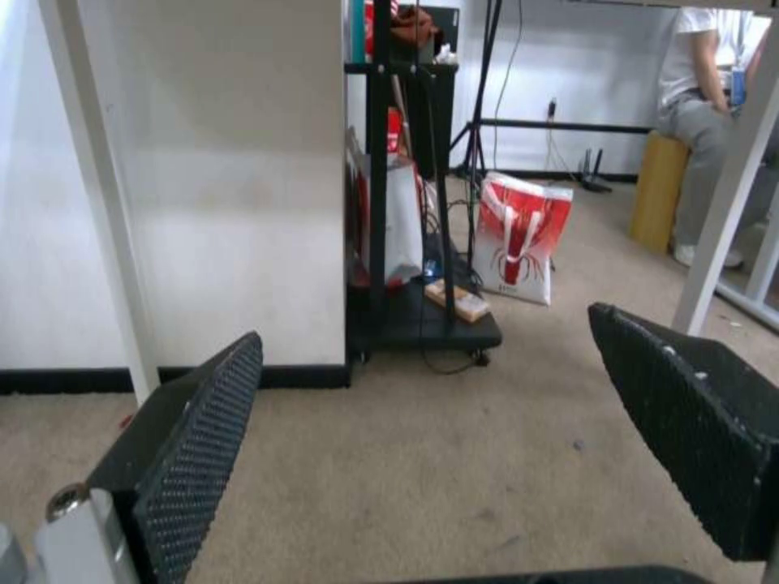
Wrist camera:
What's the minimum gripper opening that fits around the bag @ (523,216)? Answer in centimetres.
About 25.9 centimetres across.
